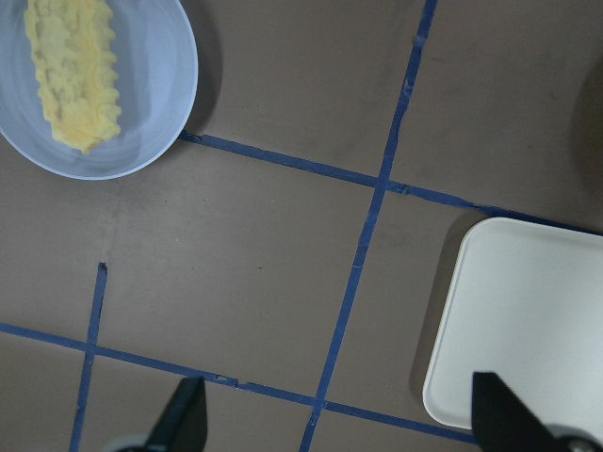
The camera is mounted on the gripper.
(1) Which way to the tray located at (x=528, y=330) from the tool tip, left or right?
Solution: right
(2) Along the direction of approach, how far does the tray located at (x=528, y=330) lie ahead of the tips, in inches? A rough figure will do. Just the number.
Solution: 11
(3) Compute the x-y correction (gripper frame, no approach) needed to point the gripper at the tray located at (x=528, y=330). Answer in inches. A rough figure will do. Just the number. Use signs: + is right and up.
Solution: 8, -3
